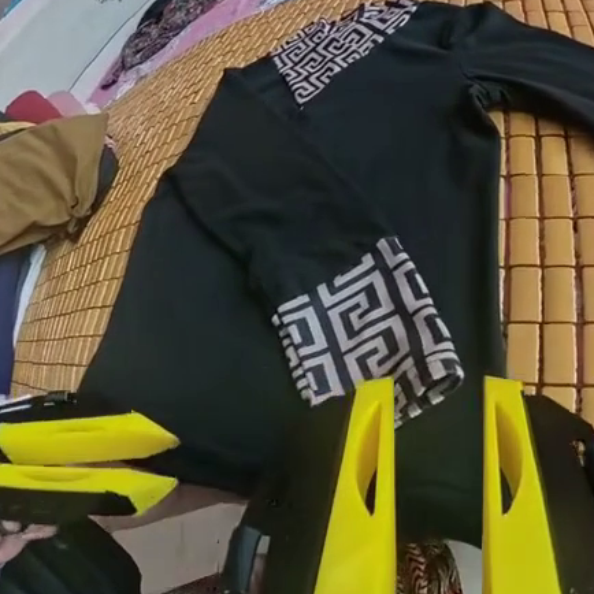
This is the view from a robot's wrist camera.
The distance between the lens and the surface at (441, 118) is 29.4 centimeters.
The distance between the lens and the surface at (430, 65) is 33.7 centimeters.
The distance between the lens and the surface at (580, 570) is 4.1 centimeters.
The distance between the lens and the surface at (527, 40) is 29.2 centimeters.
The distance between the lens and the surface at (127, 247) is 51.1 centimeters.
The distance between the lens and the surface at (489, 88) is 26.7 centimeters.
